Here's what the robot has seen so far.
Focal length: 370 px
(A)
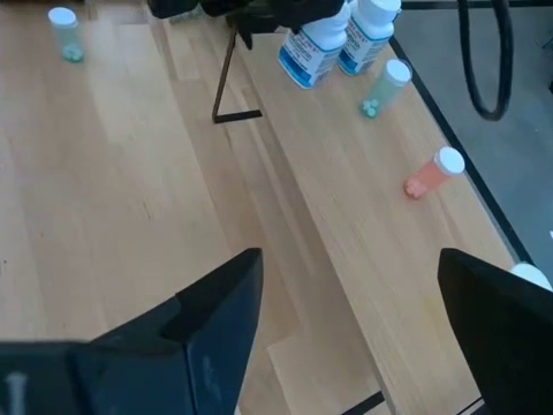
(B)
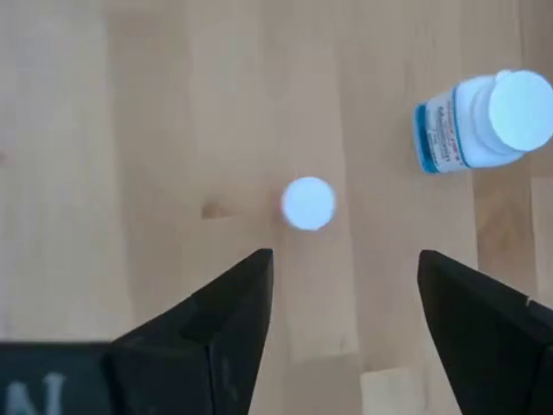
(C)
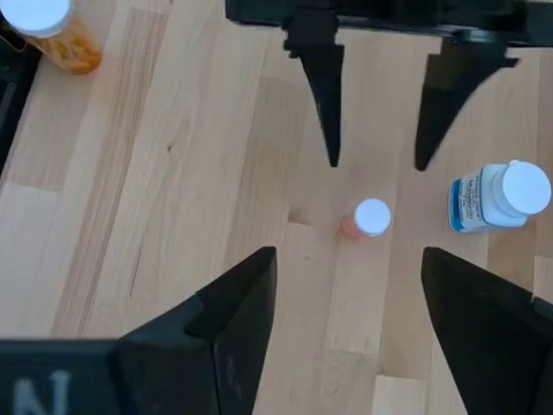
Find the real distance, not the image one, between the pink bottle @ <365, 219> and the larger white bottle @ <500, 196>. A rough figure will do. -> ~10 cm.
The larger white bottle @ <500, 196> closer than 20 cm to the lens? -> No.
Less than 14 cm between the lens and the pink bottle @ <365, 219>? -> No.
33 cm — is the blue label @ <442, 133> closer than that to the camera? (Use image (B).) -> Yes.
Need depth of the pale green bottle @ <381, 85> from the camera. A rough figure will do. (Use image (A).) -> ~35 cm.
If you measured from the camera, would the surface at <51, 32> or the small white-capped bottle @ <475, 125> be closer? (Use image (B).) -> The small white-capped bottle @ <475, 125>.
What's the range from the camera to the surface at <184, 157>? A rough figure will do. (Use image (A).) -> ~48 cm.
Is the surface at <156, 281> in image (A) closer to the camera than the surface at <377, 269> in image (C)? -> No.
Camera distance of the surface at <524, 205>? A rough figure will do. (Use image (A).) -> ~191 cm.
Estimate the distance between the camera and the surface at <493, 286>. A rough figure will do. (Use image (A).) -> ~8 cm.
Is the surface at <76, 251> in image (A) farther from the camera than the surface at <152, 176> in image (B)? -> Yes.
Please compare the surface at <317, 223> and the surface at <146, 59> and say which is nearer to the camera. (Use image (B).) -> The surface at <317, 223>.
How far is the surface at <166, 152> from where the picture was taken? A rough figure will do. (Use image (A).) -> ~48 cm.
